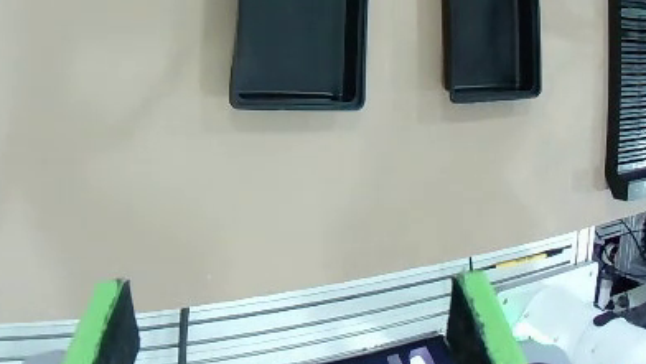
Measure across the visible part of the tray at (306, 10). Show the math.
Physical size ≈ 12.9 cm
Edge pixels: (238, 8), (366, 13)
Size in pixels = sqrt((366 - 238)^2 + (13 - 8)^2) = 128 px
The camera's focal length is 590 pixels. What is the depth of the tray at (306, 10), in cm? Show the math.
Distance = focal length * physical size / size in pixels = 590 * 12.9 / 128 = 59.5 cm
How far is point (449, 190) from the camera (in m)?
0.675
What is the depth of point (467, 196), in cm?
68.6
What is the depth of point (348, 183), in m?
0.628
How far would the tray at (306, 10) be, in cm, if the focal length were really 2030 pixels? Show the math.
Distance = focal length * physical size / size in pixels = 2030 * 12.9 / 128 = 204.6 cm
